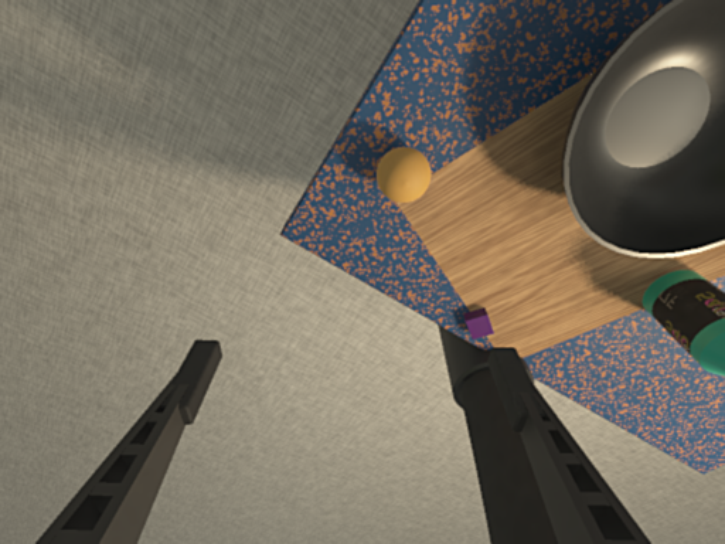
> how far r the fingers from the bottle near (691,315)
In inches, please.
approximately 13.4 in
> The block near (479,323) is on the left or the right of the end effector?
right
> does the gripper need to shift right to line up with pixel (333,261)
no
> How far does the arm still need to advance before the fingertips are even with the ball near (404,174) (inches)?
approximately 7.0 in
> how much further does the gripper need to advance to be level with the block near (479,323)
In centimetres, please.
approximately 20.4 cm
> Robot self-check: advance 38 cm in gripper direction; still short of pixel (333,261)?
no
